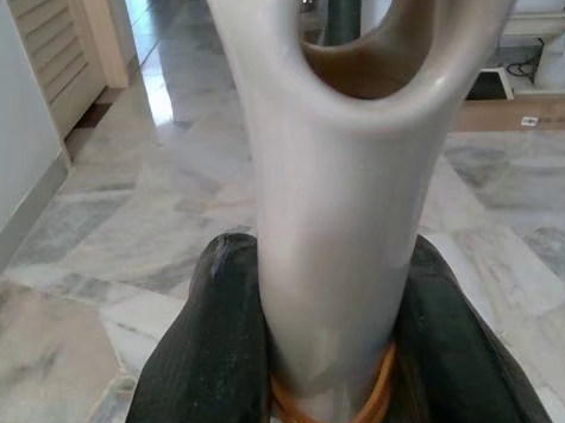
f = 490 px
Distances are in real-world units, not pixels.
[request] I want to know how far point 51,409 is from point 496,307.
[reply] ~0.926m
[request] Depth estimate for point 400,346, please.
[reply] ~0.068m
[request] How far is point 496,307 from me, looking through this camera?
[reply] ~1.046m
